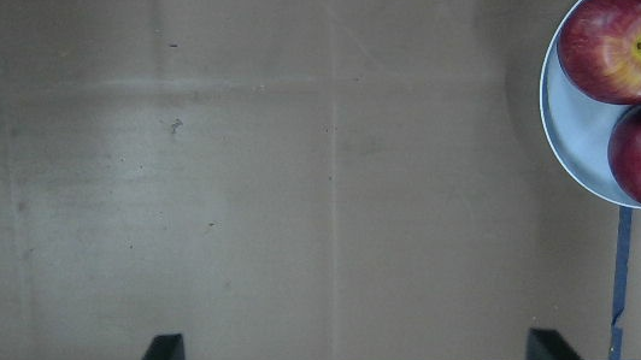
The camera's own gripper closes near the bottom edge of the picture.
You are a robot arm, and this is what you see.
The sideways and vertical offset from the gripper's axis to the apple at (625, 43) is 185 millimeters to the right and 101 millimeters up.
Along where the gripper points, the separation between its tips and the apple at (625, 43) is 206 millimeters.
